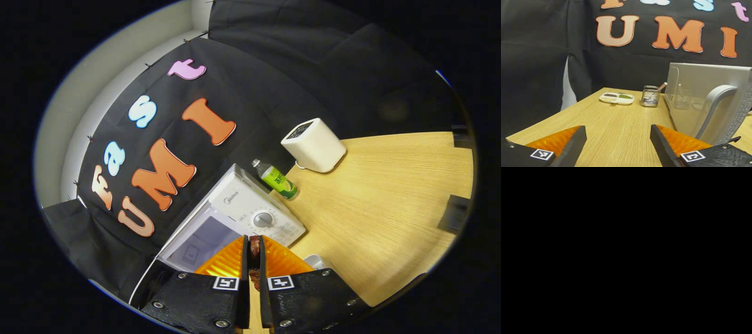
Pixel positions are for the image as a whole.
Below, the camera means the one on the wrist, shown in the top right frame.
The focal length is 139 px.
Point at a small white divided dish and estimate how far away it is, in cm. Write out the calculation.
Pixel: (617, 98)
Edges: (600, 96), (633, 100)
Apparent size = √((633 - 600)² + (100 - 96)²) = 33 px
Actual size ≈ 17.1 cm
Depth = focal length × actual size / apparent size = 139 × 17.1 / 33 = 72.0 cm
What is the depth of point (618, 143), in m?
0.306
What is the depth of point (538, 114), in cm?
86.1
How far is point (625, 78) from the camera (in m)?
1.031
